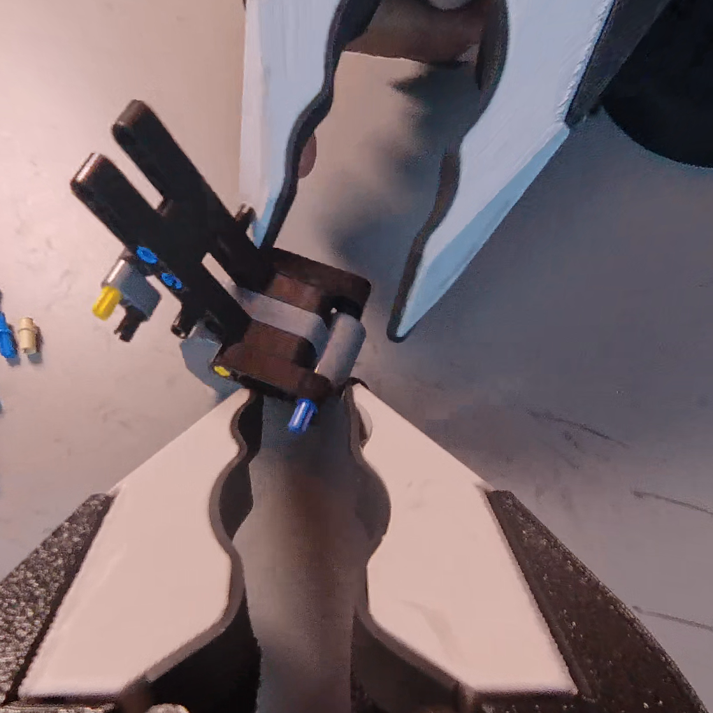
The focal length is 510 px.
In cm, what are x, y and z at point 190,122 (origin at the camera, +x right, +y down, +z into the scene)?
(-6.9, -9.0, 22.3)

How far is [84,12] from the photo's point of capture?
24.4 cm

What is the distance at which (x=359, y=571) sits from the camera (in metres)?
0.15

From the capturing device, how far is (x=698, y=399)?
0.632ft

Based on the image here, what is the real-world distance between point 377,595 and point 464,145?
11.2cm

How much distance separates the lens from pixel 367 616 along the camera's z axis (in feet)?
0.22

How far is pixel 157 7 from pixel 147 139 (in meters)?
0.18

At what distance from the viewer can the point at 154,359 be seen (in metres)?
0.17

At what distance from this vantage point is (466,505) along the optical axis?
0.299 feet

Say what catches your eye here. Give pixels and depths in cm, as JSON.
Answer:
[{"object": "black brick assembly", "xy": [284, 324], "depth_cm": 14.3}, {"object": "bench", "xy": [629, 364], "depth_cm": 19.6}]

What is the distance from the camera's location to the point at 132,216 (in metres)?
0.11

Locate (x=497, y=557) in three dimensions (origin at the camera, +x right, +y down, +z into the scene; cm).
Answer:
(2.2, 3.3, 8.0)

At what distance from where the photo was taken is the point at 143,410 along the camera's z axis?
0.16 meters
